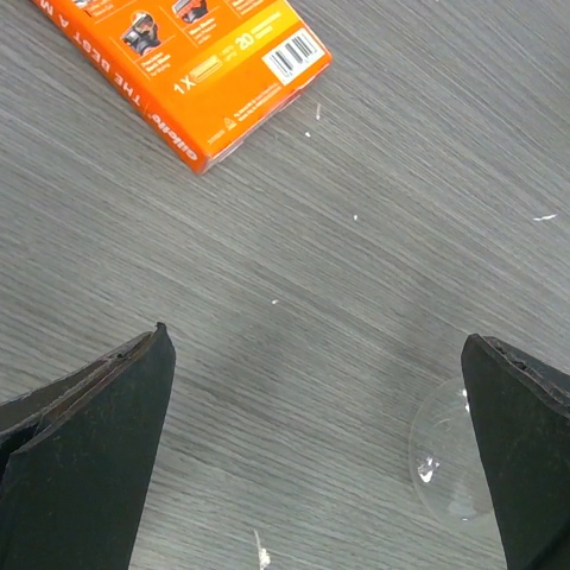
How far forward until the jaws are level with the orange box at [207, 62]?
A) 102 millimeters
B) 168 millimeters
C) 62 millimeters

B

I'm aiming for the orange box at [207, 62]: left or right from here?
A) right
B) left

B

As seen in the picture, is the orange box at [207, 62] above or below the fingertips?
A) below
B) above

B

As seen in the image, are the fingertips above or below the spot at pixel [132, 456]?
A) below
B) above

B

